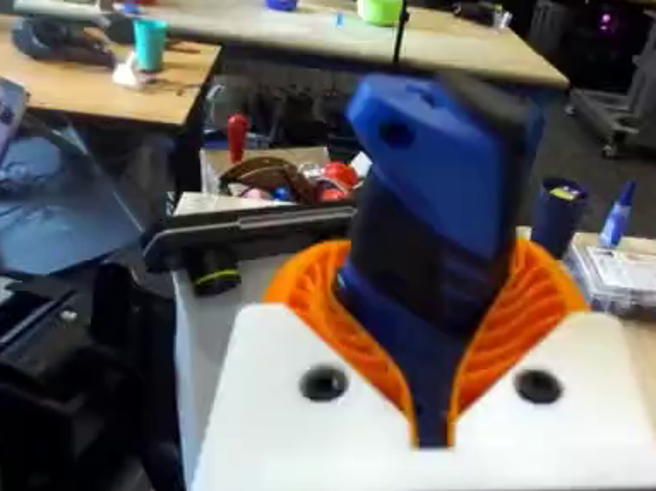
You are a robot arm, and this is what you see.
quick q: point (64, 33) farther from cam than point (651, 82)?
Answer:
no
How far is point (651, 57) away from point (19, 284), in m? Round it. Leave out the unit.
Answer:
4.1
Work out how far point (64, 33) is from point (271, 48). Answer in m. Round it. Leave out the unit.
Answer:
0.6
